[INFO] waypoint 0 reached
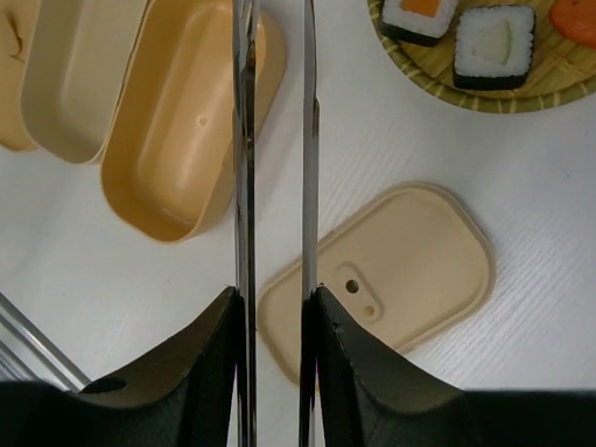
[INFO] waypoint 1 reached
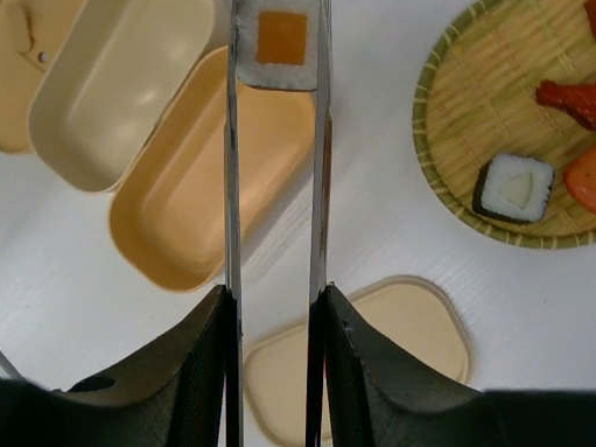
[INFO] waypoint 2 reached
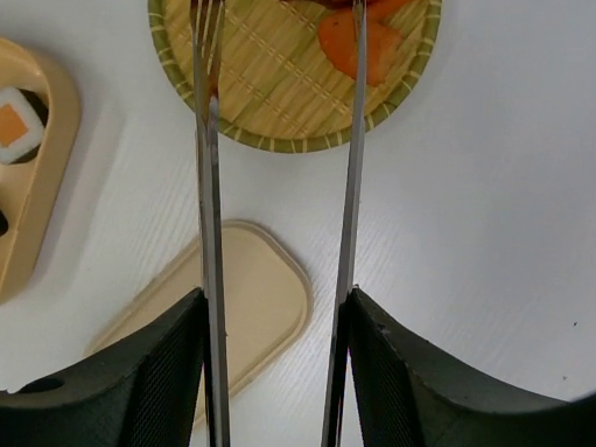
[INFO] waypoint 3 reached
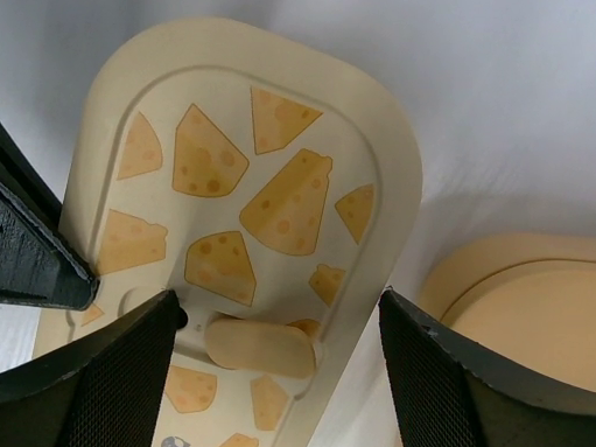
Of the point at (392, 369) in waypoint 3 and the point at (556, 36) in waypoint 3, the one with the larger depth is the point at (556, 36) in waypoint 3.
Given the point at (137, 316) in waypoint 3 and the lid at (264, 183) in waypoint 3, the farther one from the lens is the lid at (264, 183) in waypoint 3.
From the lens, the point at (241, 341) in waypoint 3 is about 0.148m away.
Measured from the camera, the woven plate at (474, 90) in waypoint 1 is 0.318m away.
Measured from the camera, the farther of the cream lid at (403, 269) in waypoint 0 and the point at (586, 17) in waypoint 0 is the cream lid at (403, 269) in waypoint 0.
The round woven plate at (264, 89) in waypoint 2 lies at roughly 0.296m from the camera.
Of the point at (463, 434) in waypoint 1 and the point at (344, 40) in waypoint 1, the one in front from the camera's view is the point at (463, 434) in waypoint 1.
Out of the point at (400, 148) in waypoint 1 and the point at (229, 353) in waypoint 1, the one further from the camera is the point at (400, 148) in waypoint 1.
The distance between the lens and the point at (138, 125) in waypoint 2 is 0.312m.
